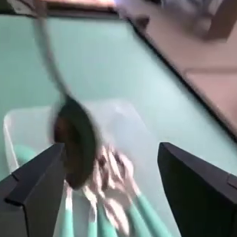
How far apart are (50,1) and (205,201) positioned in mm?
611

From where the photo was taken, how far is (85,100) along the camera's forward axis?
0.443 m

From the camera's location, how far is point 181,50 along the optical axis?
9.160 ft

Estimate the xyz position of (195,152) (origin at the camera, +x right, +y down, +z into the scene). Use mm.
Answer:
(140, 63, 472)

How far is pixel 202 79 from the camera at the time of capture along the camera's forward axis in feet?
8.338

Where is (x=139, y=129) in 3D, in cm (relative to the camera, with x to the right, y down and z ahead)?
(3.1, 1.6, 39.0)

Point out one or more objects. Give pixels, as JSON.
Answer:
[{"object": "dark spoon", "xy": [69, 137]}]

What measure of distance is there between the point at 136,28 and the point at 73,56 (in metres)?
0.271

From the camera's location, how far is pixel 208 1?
3044 millimetres

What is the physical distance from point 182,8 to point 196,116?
349.5 cm

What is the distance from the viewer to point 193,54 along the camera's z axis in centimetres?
285.2

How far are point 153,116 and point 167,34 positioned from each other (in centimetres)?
267.3

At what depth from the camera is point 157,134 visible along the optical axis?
463 millimetres

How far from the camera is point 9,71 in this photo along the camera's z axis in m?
0.410

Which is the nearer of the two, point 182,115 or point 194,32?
point 182,115

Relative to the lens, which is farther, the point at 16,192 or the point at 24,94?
the point at 24,94

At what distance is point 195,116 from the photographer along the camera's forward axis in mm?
553

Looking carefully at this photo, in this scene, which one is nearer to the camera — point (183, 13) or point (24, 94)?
point (24, 94)
